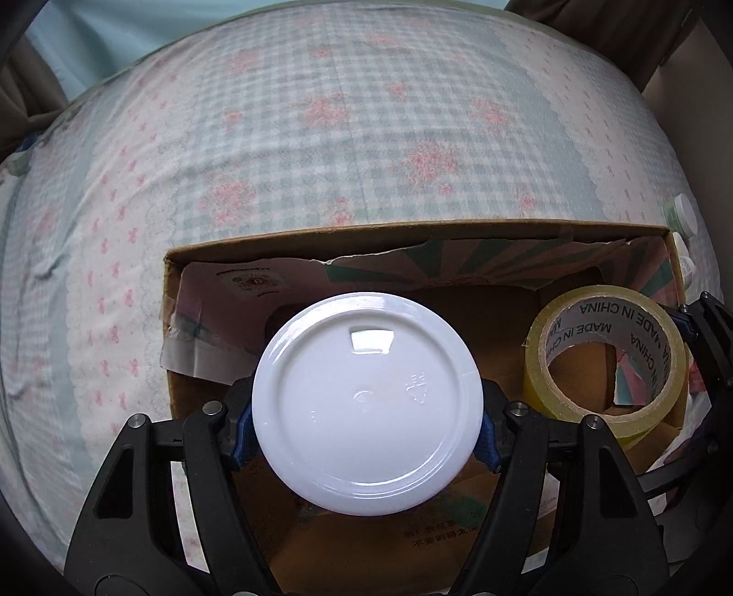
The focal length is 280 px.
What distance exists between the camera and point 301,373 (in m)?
0.075

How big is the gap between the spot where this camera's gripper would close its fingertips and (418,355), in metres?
0.057

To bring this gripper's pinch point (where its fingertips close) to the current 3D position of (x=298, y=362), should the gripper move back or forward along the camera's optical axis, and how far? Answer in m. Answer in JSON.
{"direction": "back", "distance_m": 0.054}

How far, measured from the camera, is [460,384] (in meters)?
0.073

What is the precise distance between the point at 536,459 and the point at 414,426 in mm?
35

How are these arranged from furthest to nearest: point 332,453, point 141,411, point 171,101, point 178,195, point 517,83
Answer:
point 517,83 > point 171,101 > point 178,195 > point 141,411 > point 332,453

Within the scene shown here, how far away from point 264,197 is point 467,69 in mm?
274

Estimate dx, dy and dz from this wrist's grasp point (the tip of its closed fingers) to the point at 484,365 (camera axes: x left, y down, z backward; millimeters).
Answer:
(-84, 25, -52)

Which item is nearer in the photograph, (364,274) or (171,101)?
(364,274)

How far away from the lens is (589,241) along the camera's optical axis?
0.112 metres

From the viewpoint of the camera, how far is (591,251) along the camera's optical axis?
122 mm

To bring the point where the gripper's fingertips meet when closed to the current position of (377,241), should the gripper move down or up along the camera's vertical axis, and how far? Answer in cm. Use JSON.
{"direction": "up", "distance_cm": 4.9}

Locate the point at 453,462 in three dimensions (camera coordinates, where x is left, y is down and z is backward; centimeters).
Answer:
(-2.4, 5.0, -6.4)

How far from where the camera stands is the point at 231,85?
232 mm

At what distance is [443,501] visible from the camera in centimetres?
14.7

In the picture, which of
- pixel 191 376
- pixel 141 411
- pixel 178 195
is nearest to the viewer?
pixel 191 376

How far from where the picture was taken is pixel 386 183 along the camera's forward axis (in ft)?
0.689

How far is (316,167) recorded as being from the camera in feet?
0.692

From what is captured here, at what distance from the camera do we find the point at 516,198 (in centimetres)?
21.3

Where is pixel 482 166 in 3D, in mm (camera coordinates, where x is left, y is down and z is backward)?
(-100, -100, -218)

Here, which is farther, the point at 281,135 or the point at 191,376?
the point at 281,135

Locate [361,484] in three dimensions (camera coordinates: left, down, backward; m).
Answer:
(0.002, 0.055, -0.061)

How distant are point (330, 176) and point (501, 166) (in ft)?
0.499

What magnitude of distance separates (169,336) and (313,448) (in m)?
0.068

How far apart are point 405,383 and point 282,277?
3.00 inches

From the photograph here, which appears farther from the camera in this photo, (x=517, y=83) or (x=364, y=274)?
(x=517, y=83)
